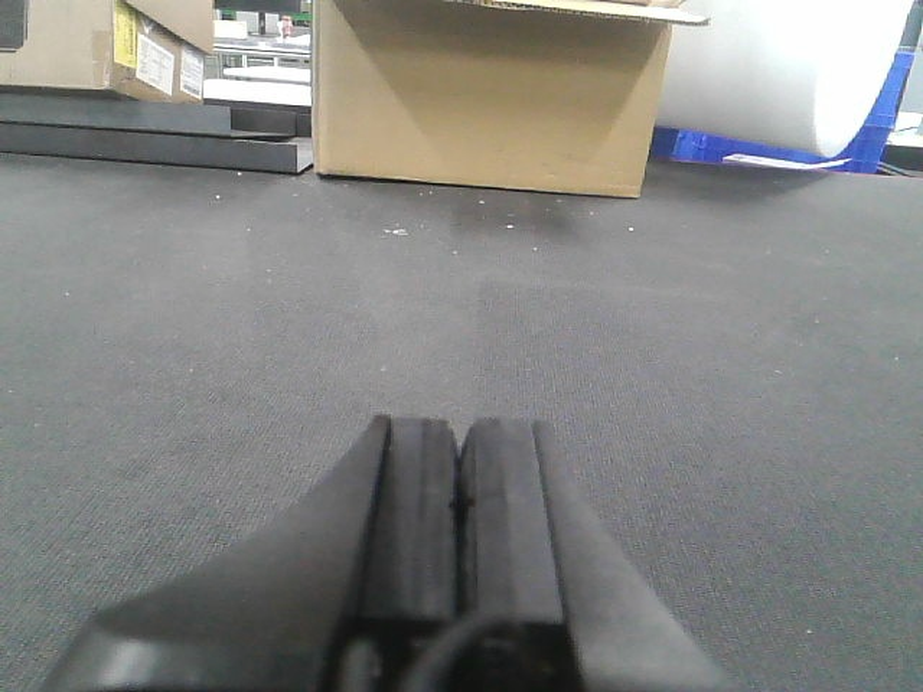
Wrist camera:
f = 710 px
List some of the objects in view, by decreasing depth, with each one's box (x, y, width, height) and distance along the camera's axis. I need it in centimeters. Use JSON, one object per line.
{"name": "blue plastic crate", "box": [650, 52, 264, 121], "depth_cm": 153.9}
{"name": "white foam roll", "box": [658, 0, 255, 157], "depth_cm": 98.7}
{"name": "brown cardboard box", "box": [0, 0, 213, 102], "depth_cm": 93.5}
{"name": "brown cardboard box", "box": [313, 0, 394, 198], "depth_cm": 90.9}

